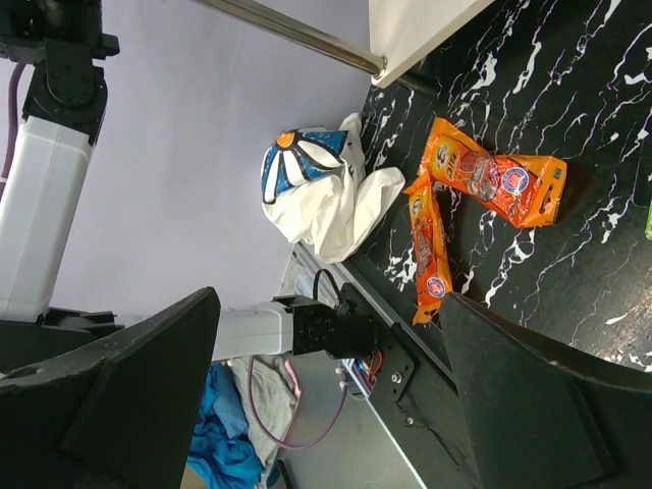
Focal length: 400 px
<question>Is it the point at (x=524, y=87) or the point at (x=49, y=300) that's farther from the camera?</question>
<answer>point at (x=524, y=87)</answer>
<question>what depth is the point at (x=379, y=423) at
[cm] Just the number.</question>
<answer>55.4</answer>
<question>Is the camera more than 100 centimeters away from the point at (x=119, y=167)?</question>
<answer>no</answer>
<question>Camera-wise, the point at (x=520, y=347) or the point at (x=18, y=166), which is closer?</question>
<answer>point at (x=520, y=347)</answer>
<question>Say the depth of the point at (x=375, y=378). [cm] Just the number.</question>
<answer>56.4</answer>
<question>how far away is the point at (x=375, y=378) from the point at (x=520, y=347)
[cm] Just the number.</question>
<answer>50.2</answer>
